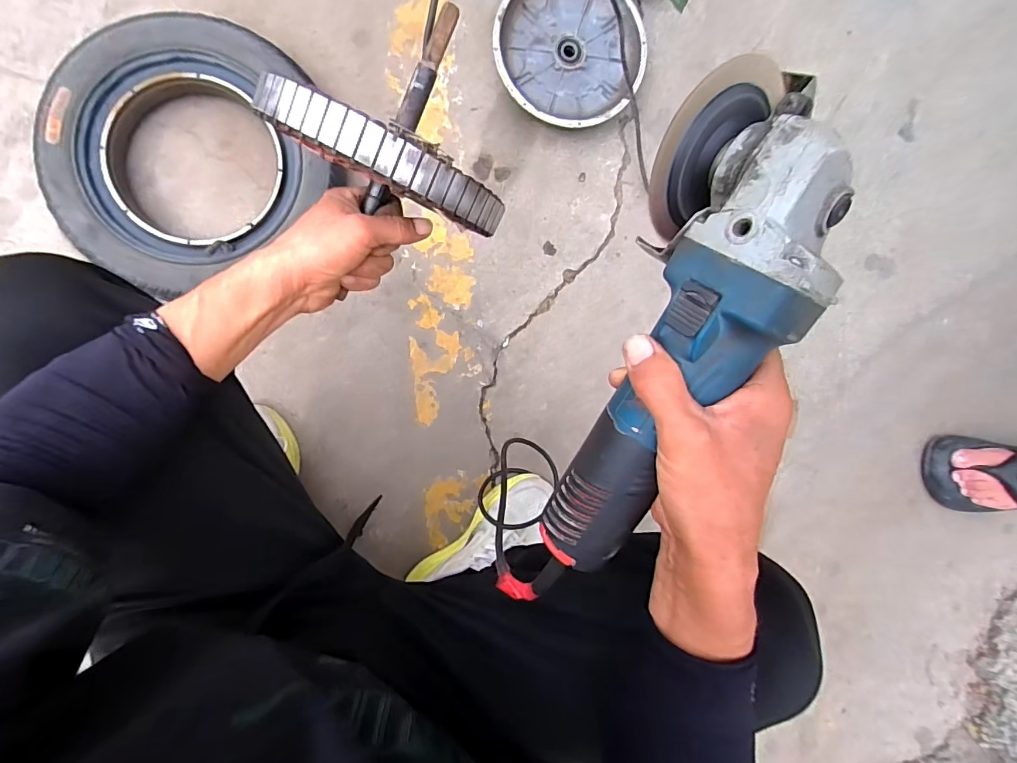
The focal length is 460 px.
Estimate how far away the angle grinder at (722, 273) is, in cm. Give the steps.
Opposite edges: (761, 55), (598, 570)
True size: about 29.1 cm
Apparent size = sqrt((761 - 598)^2 + (570 - 55)^2) = 540 px
Distance from the camera = focal length * true size / apparent size = 460 * 29.1 / 540 = 24.8 cm
